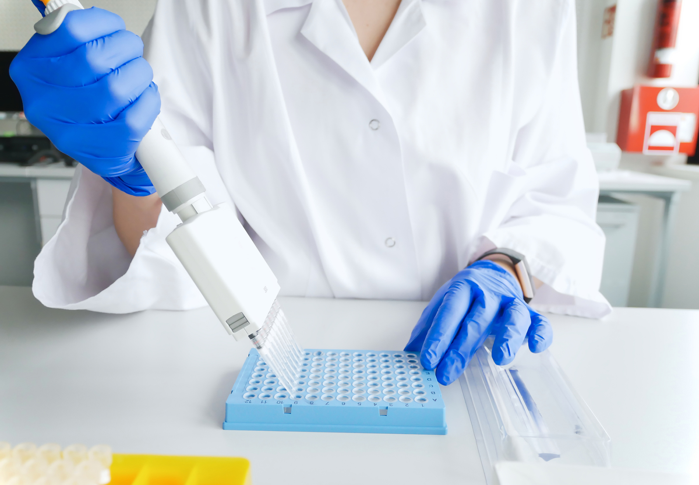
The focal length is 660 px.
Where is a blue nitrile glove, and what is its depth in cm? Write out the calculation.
Pixel: (91, 94)
Endpoints: (60, 26), (138, 195)
Size in the image = √((138 - 60)² + (195 - 26)²) = 186 px
Physical size ≈ 10.9 cm
Depth = focal length × physical size / size in the image = 660 × 10.9 / 186 = 38.7 cm
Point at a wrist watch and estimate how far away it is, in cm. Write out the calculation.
Pixel: (518, 270)
Endpoints: (498, 247), (534, 292)
Size in the image = √((534 - 498)² + (292 - 247)²) = 58 px
Physical size ≈ 4.9 cm
Depth = focal length × physical size / size in the image = 660 × 4.9 / 58 = 55.8 cm
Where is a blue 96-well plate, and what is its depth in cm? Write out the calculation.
Pixel: (338, 395)
Endpoints: (227, 399), (441, 395)
Size in the image = √((441 - 227)² + (399 - 395)²) = 214 px
Physical size ≈ 12.3 cm
Depth = focal length × physical size / size in the image = 660 × 12.3 / 214 = 37.9 cm
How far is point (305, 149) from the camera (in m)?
0.603
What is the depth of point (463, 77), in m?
0.607
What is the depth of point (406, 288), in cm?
60.9
